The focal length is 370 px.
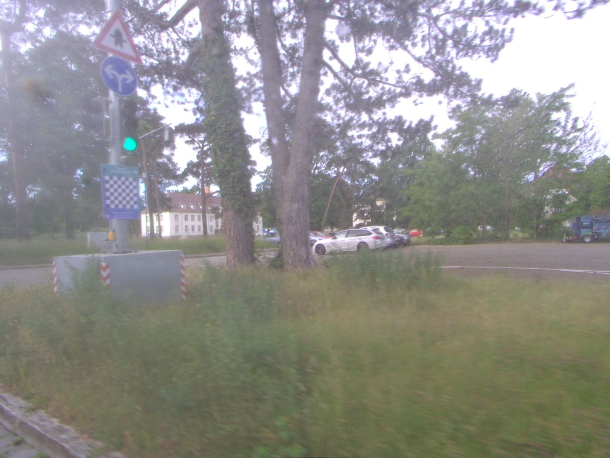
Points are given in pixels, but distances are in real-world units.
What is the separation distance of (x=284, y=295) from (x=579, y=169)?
2396 centimetres

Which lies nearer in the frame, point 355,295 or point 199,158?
point 355,295

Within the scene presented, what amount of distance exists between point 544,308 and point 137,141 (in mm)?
6493

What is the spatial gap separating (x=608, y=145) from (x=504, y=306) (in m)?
24.5

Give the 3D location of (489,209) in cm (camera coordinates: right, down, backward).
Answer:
(1219, -121, -2450)

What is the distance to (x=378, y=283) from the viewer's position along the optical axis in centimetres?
649

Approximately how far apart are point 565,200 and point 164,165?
2119 inches

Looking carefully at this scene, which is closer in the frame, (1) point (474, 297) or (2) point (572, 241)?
(1) point (474, 297)

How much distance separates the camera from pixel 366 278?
6.48 metres

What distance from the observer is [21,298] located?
6.53 m

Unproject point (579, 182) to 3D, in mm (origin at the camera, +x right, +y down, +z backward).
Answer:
(18711, -3034, -25094)

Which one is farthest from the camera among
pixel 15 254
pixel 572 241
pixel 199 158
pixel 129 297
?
pixel 199 158

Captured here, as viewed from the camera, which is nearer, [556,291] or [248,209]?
[556,291]

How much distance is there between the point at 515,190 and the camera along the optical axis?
23569 mm

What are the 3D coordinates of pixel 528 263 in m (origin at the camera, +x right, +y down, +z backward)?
(6.76, 1.01, -11.16)

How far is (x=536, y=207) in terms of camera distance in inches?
986

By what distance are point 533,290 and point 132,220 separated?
6.88 metres

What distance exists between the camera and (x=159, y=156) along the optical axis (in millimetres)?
59282

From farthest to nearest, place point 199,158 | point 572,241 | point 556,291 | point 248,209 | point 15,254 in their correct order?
point 199,158
point 572,241
point 15,254
point 248,209
point 556,291

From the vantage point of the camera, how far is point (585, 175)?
868 inches

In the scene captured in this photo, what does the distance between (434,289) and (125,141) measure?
5.49 meters

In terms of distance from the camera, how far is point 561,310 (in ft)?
15.6

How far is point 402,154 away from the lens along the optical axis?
1456 cm
